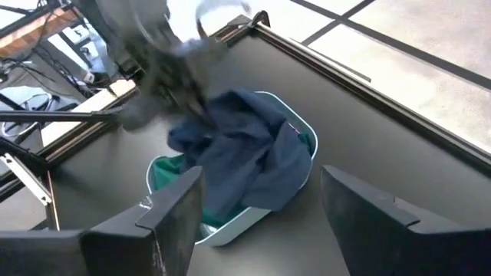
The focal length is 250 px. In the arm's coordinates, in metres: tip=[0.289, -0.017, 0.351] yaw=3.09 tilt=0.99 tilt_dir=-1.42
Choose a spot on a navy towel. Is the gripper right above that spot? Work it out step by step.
Navy towel: at (245, 165)
Where the gripper would land: (315, 273)
Error right in the picture ≈ -0.078 m
Error up in the picture ≈ 0.137 m
Picture right, in the arm's axes = (cos(yaw), sin(yaw)) = (cos(3.09), sin(3.09)) = (-0.999, 0.052)
Picture up, in the arm's axes = (-sin(yaw), cos(yaw)) = (-0.052, -0.999)
Move = error right × picture right + error up × picture up = -0.078 × (-0.999, 0.052) + 0.137 × (-0.052, -0.999) = (0.071, -0.141) m
New position = tip + move = (0.289, -0.017) + (0.071, -0.141) = (0.360, -0.158) m
Distance to move = √(0.071² + (-0.141)²) = 0.158 m
Lined up (within 0.02 m)? 0.158 ≥ 0.02, so no
